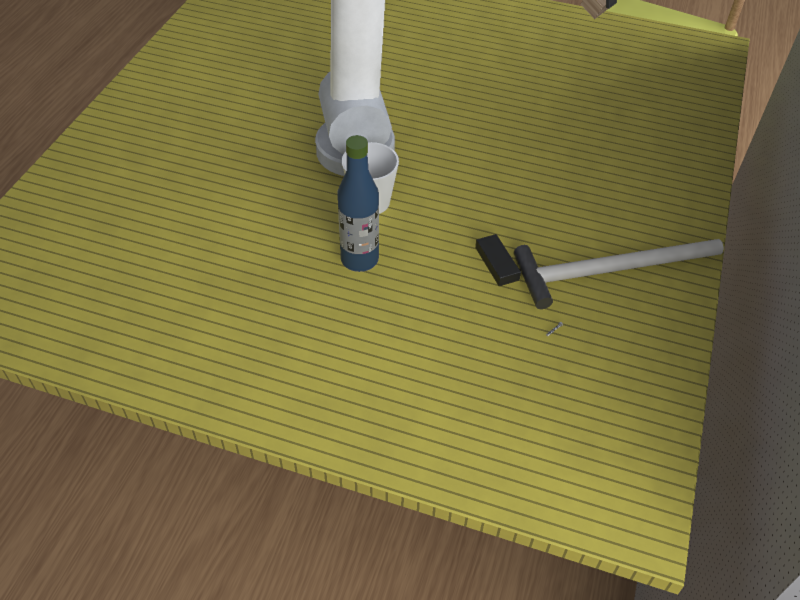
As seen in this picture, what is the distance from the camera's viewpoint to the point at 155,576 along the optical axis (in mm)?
1839

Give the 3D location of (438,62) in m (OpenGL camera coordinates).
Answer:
(0.076, 0.469, -1.662)

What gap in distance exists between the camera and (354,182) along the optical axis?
1179 millimetres

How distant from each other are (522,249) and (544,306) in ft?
0.338

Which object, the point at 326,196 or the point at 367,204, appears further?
the point at 326,196

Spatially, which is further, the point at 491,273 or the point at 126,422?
the point at 126,422

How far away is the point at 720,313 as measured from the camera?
67.90 inches

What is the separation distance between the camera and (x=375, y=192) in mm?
1205

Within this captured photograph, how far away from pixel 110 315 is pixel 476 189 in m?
0.624

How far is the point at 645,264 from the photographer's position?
130.6cm

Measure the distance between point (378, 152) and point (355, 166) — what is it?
0.221 metres

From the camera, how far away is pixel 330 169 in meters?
1.442

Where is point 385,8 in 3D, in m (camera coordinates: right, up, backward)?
(-0.031, 0.618, -1.784)

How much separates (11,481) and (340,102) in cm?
126.8

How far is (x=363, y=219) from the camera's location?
121.8cm

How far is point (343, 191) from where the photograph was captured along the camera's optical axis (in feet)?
3.923

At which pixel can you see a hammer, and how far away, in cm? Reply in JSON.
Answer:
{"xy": [602, 265], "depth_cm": 129.1}

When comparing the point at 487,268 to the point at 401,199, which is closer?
the point at 487,268
